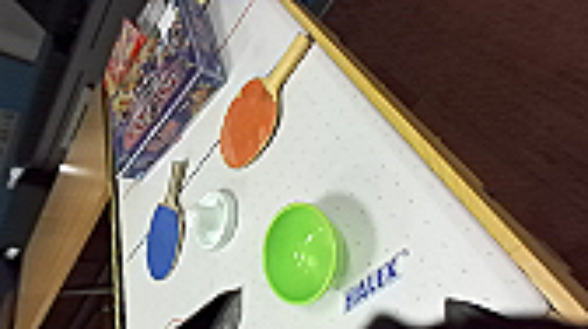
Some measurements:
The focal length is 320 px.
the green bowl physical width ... 8.9 cm
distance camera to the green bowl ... 39.6 cm
